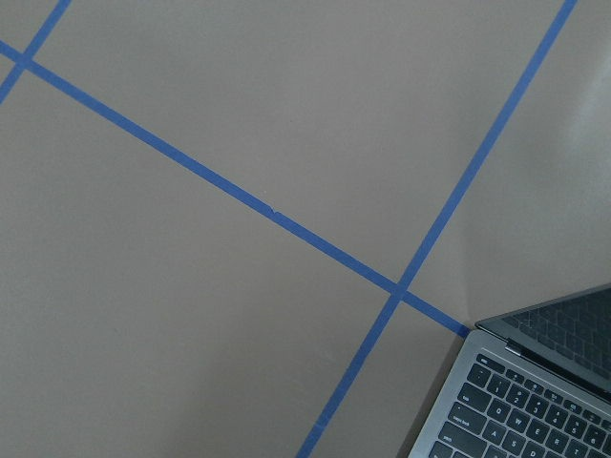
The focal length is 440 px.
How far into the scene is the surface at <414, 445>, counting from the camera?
38.3 cm

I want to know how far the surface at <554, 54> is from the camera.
41.4 cm

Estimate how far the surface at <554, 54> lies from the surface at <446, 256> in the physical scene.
21.6 cm

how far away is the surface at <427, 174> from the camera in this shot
40.5 cm

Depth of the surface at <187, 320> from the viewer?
39.4 cm

